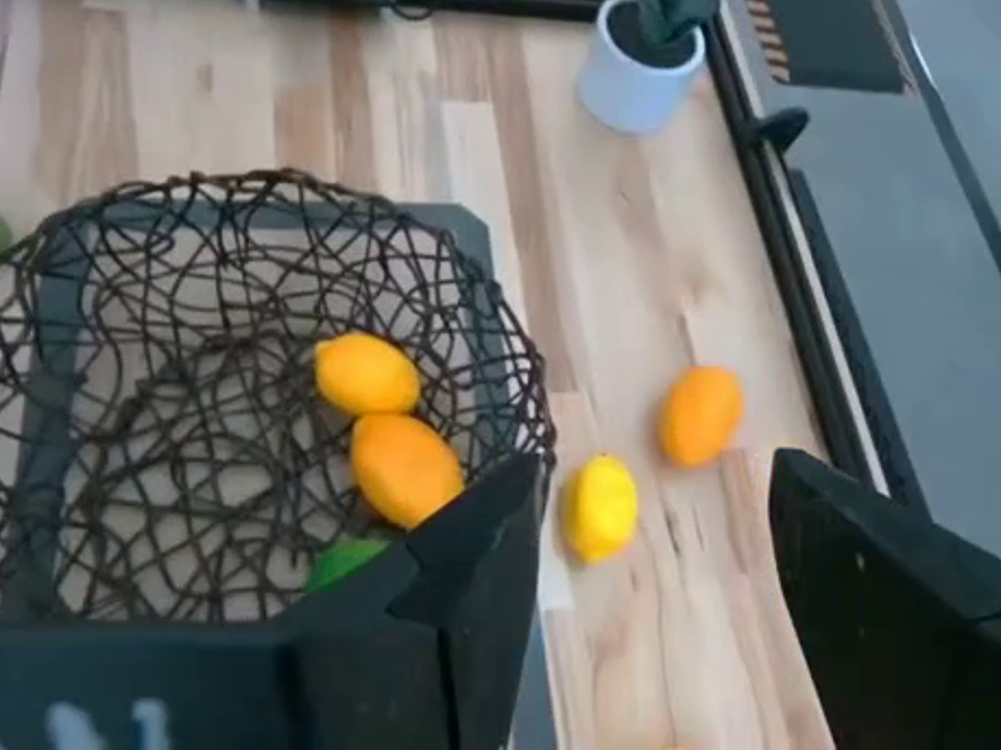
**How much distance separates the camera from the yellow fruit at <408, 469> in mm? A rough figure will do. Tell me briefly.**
I'd estimate 413mm.

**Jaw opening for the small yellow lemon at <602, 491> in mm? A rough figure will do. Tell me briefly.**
Around 48mm, I'd say.

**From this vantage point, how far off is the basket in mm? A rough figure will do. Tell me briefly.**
Roughly 421mm.

